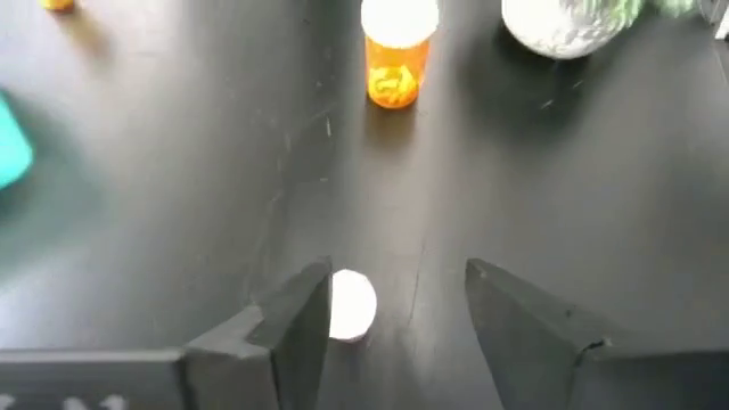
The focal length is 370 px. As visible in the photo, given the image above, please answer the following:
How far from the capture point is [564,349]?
6.1cm

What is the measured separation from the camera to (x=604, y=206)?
23.3 cm

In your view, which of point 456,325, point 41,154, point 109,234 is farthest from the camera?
point 41,154

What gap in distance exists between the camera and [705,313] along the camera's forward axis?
8.13 inches

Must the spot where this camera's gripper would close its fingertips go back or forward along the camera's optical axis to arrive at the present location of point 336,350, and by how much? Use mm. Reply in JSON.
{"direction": "forward", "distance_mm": 90}

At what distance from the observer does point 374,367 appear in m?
0.196

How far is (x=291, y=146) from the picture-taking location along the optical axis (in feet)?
0.821

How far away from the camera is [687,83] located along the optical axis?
0.272m

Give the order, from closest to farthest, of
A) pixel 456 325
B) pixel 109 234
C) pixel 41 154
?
pixel 456 325, pixel 109 234, pixel 41 154

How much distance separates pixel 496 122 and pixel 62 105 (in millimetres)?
312

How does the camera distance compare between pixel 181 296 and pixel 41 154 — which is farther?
pixel 41 154

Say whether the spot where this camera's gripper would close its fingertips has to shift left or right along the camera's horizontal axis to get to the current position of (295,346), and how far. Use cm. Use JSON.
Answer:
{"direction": "left", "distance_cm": 2.4}

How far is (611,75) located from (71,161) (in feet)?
1.280

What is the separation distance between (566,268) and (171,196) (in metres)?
0.248

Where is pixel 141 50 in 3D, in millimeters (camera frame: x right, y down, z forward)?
(-176, -123, 285)

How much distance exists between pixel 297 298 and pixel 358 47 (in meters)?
0.254

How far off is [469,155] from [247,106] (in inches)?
6.29

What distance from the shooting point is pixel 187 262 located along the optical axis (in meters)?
0.218

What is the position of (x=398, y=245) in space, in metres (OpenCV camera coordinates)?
(0.018, 0.022, 0.223)

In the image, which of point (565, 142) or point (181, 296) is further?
point (565, 142)

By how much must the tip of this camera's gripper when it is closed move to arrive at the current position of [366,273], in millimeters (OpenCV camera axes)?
(-11, 19, 106)

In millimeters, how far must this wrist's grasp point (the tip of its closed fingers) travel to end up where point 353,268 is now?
110

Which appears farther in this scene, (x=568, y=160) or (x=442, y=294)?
(x=568, y=160)

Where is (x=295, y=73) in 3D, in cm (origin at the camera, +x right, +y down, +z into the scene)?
(-5.4, -10.1, 27.6)

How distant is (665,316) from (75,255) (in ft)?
1.135

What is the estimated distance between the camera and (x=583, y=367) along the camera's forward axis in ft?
0.187

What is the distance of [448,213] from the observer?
231 millimetres
